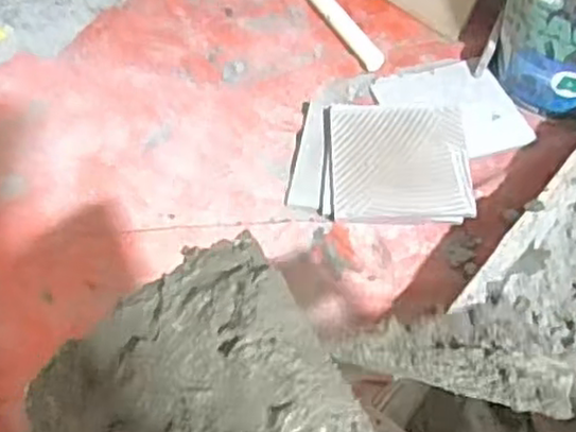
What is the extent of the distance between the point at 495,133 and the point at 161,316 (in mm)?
619

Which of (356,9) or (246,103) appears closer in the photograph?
(246,103)

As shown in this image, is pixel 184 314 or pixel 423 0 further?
pixel 423 0

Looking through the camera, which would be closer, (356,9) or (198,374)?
(198,374)

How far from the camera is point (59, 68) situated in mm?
952

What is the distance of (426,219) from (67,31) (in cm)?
60.0

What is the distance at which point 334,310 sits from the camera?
0.77 metres

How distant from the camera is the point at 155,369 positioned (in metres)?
0.34

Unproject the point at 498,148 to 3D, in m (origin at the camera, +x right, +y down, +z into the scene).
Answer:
(0.240, -0.079, 0.866)

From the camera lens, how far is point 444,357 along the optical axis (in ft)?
1.36

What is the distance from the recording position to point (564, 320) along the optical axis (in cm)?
71.8

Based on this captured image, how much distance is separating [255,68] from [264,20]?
0.10 meters

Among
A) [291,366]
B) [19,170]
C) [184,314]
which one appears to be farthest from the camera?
[19,170]

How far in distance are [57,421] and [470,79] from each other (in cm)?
71.2

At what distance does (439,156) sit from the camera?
0.82 meters

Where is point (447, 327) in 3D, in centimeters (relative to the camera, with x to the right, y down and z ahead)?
(9.2, 6.5, 44.2)

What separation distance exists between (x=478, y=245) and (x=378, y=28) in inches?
14.28

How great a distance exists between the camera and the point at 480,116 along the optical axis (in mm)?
887

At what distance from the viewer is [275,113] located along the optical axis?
35.64 inches

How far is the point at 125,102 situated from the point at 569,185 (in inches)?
20.46

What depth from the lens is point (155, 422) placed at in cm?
33.0

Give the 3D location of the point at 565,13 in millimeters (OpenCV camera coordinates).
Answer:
(280, -206, 763)

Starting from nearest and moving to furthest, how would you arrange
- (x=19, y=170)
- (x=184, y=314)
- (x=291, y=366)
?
(x=291, y=366)
(x=184, y=314)
(x=19, y=170)
